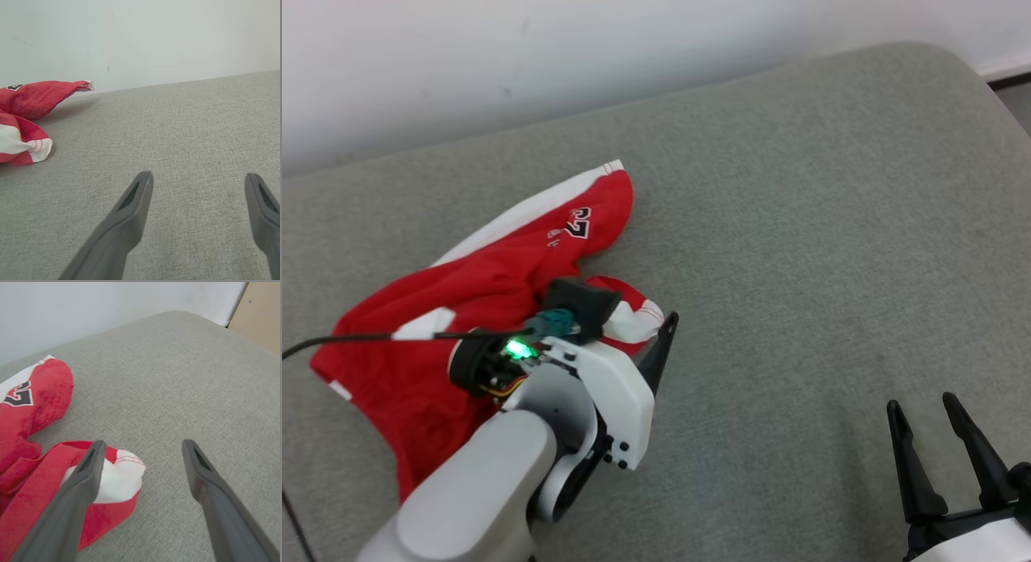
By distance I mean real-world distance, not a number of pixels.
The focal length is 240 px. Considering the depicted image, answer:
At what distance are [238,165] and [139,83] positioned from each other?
17.62 inches

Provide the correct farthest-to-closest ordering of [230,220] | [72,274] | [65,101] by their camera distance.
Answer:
[65,101], [230,220], [72,274]

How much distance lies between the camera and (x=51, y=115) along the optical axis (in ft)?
1.178

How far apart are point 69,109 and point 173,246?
26.7 centimetres

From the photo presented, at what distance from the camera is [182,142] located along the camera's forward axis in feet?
0.808

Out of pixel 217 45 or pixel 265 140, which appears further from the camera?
pixel 217 45

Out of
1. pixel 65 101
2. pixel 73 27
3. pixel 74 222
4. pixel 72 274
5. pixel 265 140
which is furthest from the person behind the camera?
pixel 73 27

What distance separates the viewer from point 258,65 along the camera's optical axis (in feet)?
1.819

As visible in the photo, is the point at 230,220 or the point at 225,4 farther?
the point at 225,4

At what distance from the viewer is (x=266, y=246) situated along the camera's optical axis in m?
0.075

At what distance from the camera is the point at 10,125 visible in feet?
0.887

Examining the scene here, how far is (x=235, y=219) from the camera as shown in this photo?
0.534ft

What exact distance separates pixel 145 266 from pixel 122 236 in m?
0.093

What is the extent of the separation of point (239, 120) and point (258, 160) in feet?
0.235

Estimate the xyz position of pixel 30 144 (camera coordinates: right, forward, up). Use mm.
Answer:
(-102, 259, -5)

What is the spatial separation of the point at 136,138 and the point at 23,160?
10.8cm

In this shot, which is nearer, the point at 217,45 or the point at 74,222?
the point at 74,222

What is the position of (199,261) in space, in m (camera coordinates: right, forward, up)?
(0.038, 0.149, -0.080)

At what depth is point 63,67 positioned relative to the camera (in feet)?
1.982

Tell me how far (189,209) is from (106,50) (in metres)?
0.483

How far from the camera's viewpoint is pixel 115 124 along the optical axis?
305 millimetres

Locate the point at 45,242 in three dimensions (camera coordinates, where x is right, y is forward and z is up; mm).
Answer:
(-66, 188, -74)

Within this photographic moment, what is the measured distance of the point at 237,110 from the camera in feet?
0.917
